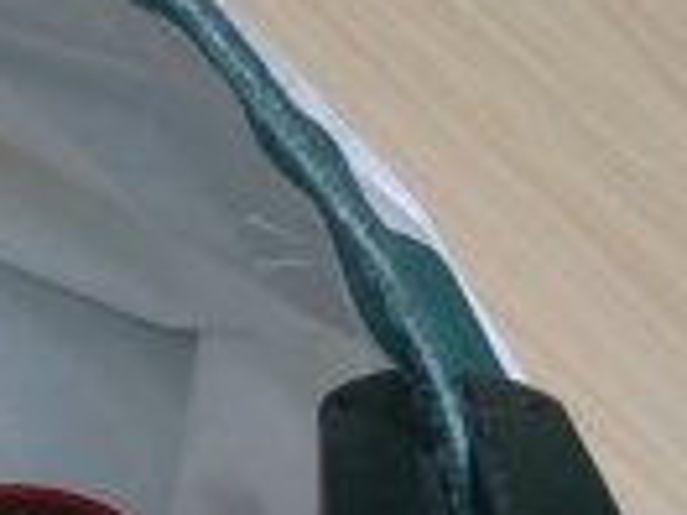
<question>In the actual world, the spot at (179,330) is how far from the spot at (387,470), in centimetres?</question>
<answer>19.9 centimetres</answer>
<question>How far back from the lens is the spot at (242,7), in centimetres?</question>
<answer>35.3 centimetres</answer>
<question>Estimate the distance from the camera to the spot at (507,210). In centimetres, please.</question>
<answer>33.4 centimetres</answer>
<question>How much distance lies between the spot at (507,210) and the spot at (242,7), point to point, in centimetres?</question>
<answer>10.1 centimetres</answer>
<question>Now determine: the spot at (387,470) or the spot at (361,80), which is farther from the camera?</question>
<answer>the spot at (361,80)</answer>
